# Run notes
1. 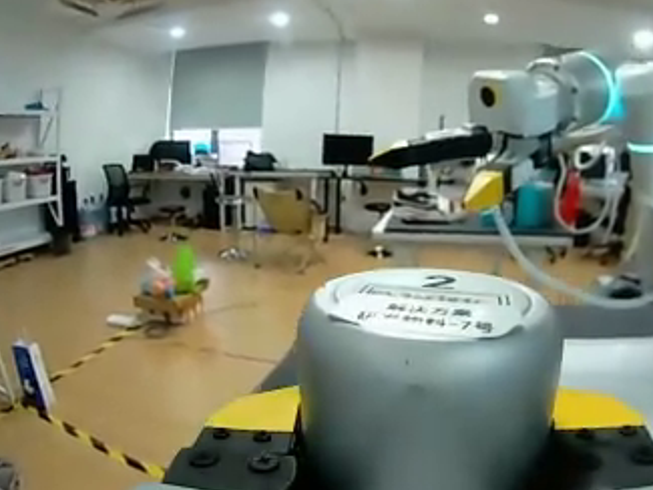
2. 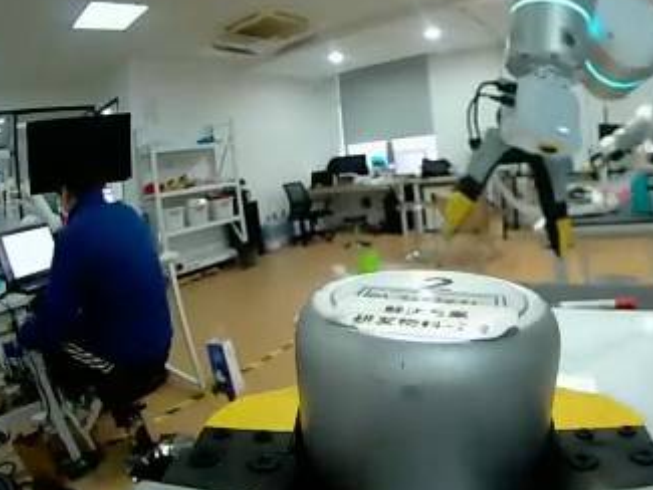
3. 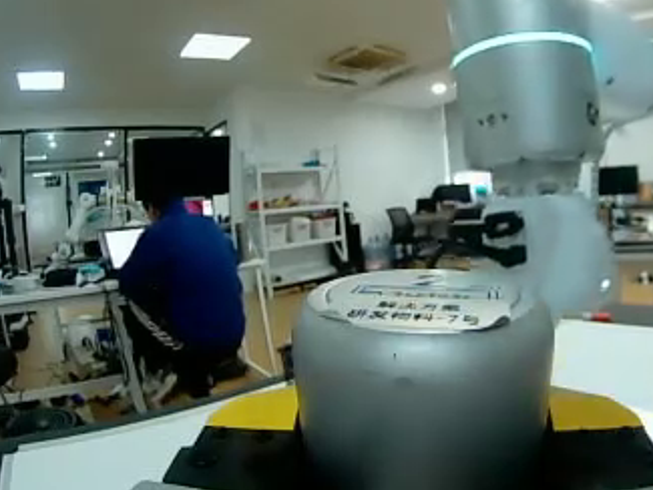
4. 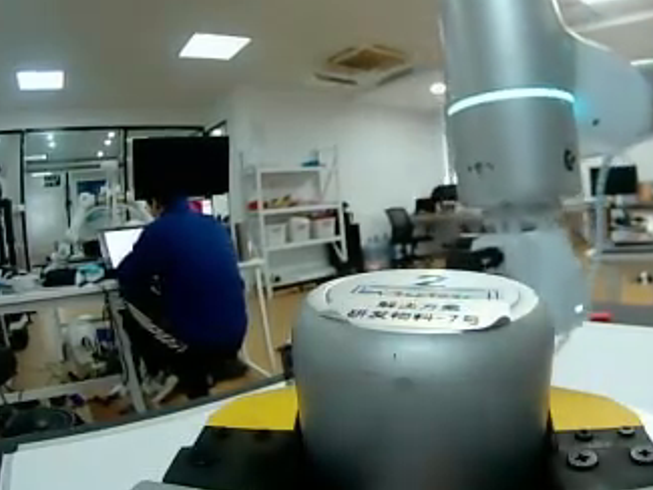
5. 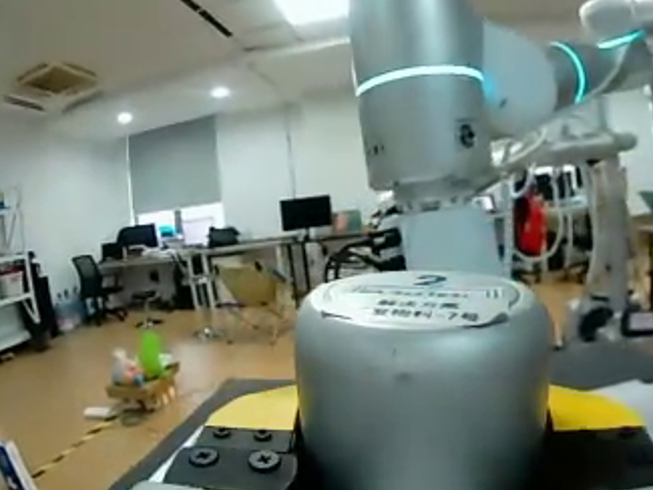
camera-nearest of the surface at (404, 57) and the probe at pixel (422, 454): the probe at pixel (422, 454)
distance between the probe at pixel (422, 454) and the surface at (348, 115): 520 centimeters
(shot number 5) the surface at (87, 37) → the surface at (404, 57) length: 357 centimeters
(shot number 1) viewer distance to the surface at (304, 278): 349 centimeters
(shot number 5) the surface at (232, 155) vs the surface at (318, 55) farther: the surface at (232, 155)
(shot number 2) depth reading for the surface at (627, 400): 37 centimeters
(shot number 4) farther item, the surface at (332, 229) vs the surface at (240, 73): the surface at (332, 229)
